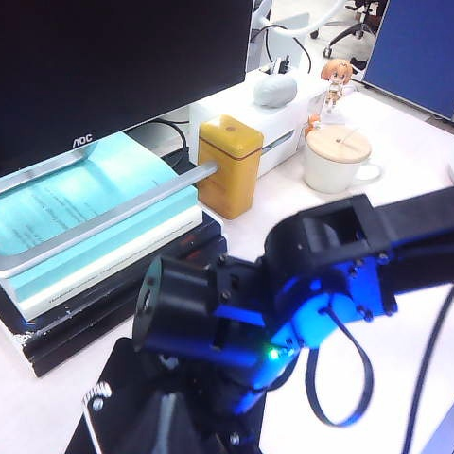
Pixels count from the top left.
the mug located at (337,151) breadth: 11 centimeters
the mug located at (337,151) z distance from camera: 68 centimeters
